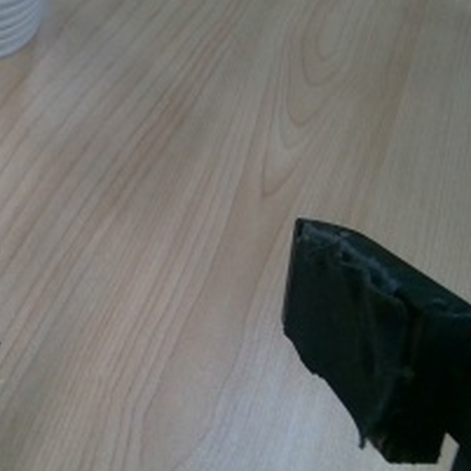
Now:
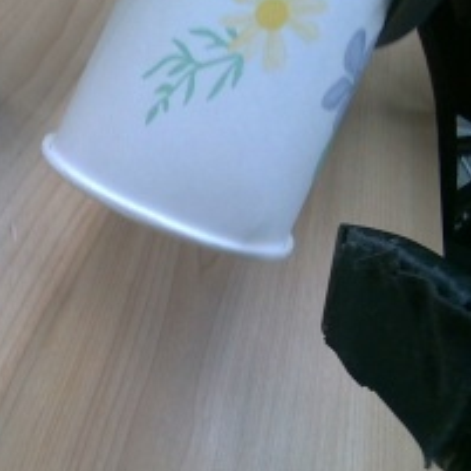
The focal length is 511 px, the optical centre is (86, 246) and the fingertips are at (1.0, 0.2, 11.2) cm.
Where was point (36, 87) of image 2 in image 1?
[106, 1]
